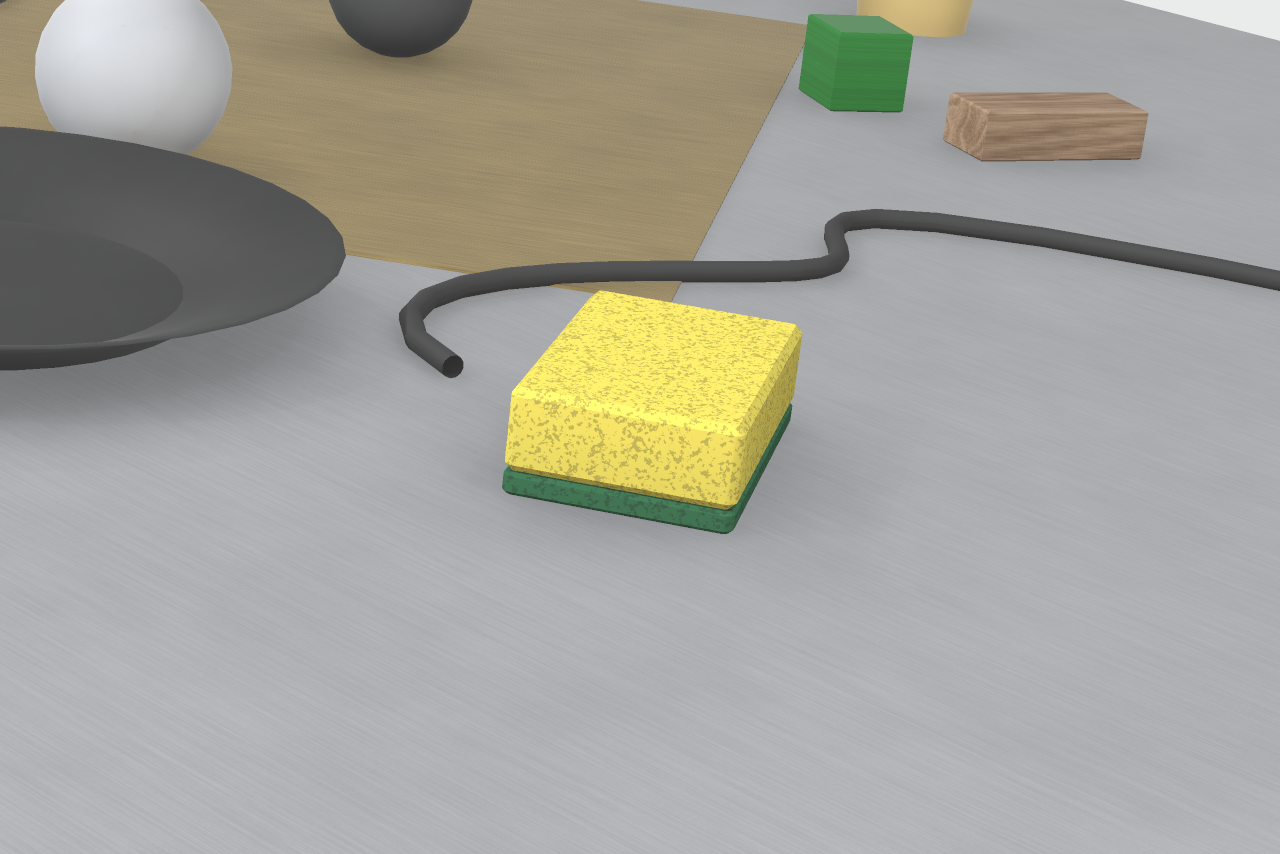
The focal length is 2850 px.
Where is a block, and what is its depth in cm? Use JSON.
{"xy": [855, 63], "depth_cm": 109.9}
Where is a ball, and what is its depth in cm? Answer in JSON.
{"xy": [134, 71], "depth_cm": 88.0}
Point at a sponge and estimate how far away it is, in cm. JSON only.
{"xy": [653, 411], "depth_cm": 68.1}
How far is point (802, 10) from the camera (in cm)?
127.7
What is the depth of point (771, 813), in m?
0.555
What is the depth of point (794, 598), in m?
0.655
